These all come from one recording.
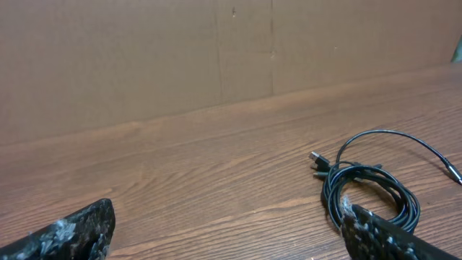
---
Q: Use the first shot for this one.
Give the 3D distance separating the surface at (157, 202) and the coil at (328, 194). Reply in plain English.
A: Straight-line distance, the surface at (157, 202) to the coil at (328, 194): 24.1 cm.
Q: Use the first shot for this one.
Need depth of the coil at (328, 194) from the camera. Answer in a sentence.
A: Relative to the camera, the coil at (328, 194) sits at a depth of 30.6 cm.
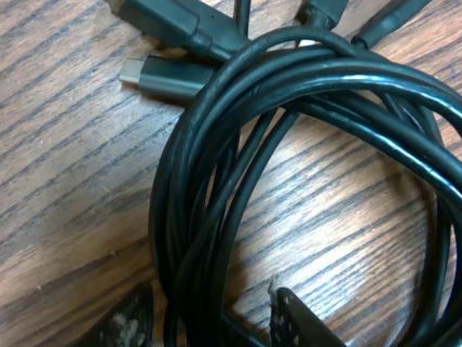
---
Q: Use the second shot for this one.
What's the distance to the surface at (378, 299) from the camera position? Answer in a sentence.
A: Looking through the camera, the surface at (378, 299) is about 11.7 cm away.
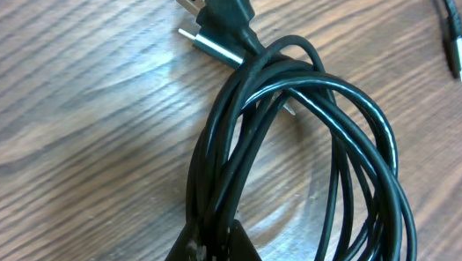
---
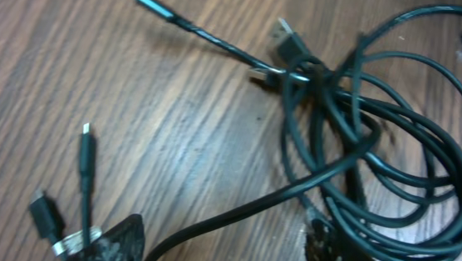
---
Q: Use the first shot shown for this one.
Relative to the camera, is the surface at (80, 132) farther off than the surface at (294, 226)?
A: yes
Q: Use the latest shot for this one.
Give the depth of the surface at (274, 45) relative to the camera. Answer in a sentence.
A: The z-distance from the camera to the surface at (274, 45) is 19.4 cm.
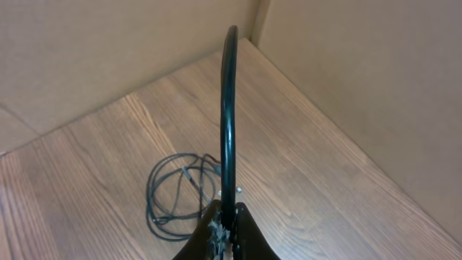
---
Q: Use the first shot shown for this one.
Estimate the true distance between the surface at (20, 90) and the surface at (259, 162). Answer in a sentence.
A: The surface at (20, 90) and the surface at (259, 162) are 52.7 cm apart.
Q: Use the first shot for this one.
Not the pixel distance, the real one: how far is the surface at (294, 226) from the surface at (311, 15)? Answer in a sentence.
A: In the real scene, the surface at (294, 226) and the surface at (311, 15) are separated by 53.9 cm, point to point.
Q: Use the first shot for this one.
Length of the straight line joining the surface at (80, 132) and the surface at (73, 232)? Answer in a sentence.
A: As the crow flies, the surface at (80, 132) to the surface at (73, 232) is 59.2 cm.
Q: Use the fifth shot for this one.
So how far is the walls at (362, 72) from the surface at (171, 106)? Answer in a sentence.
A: The 3D distance between the walls at (362, 72) and the surface at (171, 106) comes to 44.6 cm.
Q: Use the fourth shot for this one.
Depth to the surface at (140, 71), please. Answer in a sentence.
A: The camera is separated from the surface at (140, 71) by 18.4 cm.
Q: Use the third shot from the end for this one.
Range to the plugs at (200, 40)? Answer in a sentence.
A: The distance from the camera to the plugs at (200, 40) comes out to 13.9 cm.
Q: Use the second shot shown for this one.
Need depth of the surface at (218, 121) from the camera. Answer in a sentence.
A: The distance from the camera to the surface at (218, 121) comes out to 9.5 cm.
